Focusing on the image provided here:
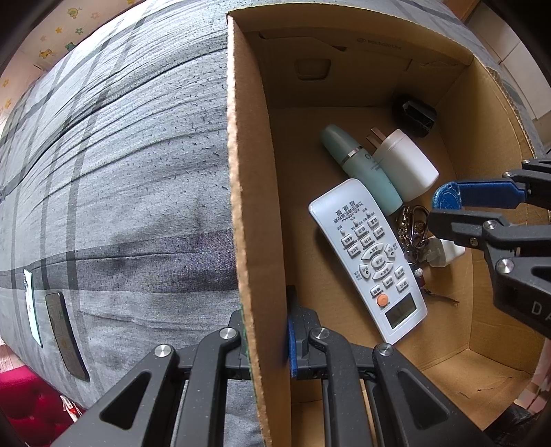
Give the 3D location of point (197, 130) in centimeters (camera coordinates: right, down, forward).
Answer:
(-7.6, -10.9, 18.8)

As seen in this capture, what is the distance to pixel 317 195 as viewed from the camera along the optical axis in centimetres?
16.7

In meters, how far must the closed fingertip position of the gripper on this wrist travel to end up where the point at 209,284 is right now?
0.067

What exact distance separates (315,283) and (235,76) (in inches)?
5.79

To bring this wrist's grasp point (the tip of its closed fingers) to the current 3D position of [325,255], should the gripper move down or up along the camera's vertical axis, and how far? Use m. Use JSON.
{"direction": "up", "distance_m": 0.020}

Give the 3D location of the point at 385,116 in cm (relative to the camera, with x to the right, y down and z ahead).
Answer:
(11.7, -12.4, 16.9)

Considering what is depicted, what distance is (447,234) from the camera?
9.1cm

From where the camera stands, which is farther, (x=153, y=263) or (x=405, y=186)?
(x=153, y=263)

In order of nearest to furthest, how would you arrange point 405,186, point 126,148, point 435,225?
point 435,225
point 405,186
point 126,148

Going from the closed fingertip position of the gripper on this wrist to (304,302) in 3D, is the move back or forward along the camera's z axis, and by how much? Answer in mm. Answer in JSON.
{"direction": "forward", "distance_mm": 30}

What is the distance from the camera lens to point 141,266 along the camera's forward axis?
18.1cm

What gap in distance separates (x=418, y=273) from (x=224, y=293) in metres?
0.166

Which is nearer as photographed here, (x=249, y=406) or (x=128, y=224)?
(x=249, y=406)

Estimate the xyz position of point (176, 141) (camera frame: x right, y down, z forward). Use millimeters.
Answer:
(-99, -100, 190)

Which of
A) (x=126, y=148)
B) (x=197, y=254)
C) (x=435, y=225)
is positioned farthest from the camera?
(x=126, y=148)

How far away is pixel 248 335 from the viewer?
57 millimetres

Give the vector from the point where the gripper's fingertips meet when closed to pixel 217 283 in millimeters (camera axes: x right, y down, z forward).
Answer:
(-45, 4, 41)

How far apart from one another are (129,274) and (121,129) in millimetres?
192

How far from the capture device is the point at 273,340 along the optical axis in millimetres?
71

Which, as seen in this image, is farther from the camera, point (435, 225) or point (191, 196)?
point (191, 196)

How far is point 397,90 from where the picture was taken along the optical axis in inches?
5.63

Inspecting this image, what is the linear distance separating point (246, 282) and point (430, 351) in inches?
8.37

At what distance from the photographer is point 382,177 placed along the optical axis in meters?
0.141

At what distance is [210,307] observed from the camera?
0.171 m

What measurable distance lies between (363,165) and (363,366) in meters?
0.136

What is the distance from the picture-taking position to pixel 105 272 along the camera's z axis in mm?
187

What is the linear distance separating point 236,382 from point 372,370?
14.4 centimetres
